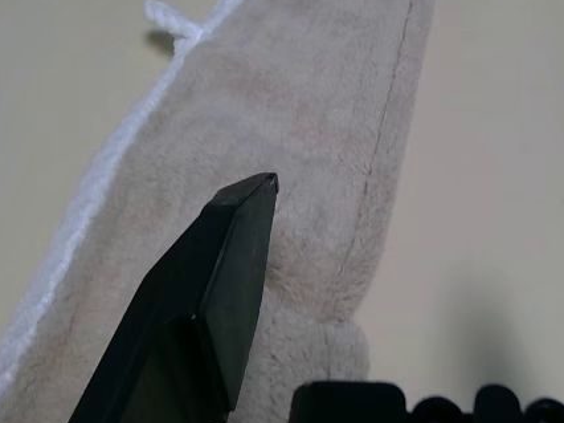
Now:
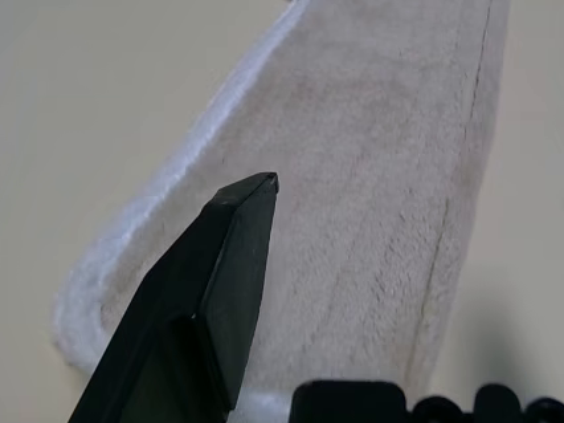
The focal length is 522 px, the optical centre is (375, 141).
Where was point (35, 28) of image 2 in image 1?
[25, 10]
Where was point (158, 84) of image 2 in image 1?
[151, 69]
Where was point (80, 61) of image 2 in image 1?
[72, 45]
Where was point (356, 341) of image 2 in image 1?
[350, 338]
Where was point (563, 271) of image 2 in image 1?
[557, 266]
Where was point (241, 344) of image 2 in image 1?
on the gripper
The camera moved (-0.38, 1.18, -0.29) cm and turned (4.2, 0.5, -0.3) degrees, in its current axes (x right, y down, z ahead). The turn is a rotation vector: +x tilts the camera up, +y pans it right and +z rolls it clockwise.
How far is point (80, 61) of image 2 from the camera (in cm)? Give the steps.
Same point in image 1: (72, 45)
Lens distortion: small
With the camera's turn undone = (72, 45) rotated by (-4.2, -0.5, 0.3) degrees = (70, 82)
Shift in y = 82 - 61 = 21 px
Pixels from centre = 82 - 141 = -59 px
Depth = (focal length * move down - pixels from centre * move ahead) / shift = (522 * 1.18 - (-59) * (-0.29)) / 21 = (615.96 - 17.11) / 21 = 598.85 / 21 = 28.5 cm
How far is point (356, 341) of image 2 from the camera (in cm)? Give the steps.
Same point in image 1: (350, 338)
Lens distortion: small
With the camera's turn undone = (350, 338) rotated by (-4.2, -0.5, 0.3) degrees = (343, 383)
Shift in y = 383 - 341 = 42 px
Pixels from centre = 383 - 141 = 242 px
Depth = (focal length * move down - pixels from centre * move ahead) / shift = (522 * 1.18 - 242 * (-0.29)) / 42 = (615.96 - (-70.18)) / 42 = 686.14 / 42 = 16.3 cm
